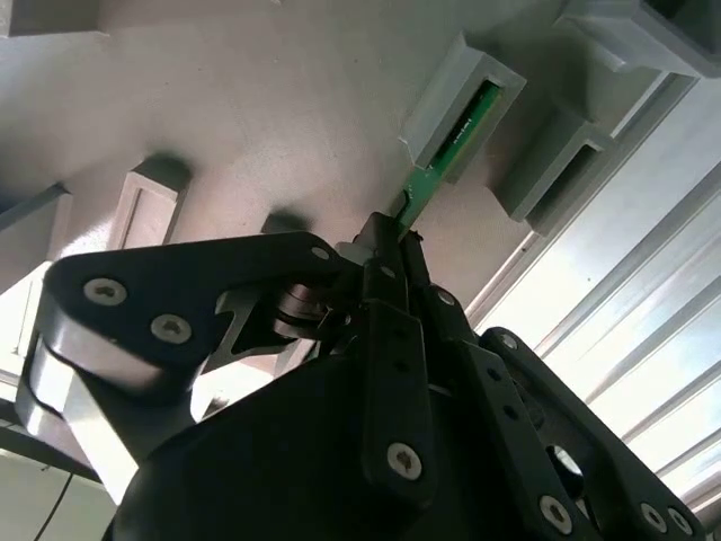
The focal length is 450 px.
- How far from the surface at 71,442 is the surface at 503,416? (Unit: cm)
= 7.8
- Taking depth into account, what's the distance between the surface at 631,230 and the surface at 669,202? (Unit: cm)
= 1.6
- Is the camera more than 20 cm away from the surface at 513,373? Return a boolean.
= False
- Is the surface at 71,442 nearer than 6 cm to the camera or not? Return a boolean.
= False
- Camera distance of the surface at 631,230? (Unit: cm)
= 17.4
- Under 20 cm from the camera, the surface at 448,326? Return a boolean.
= True
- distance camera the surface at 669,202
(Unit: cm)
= 16.8
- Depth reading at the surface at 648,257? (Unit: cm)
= 18.1
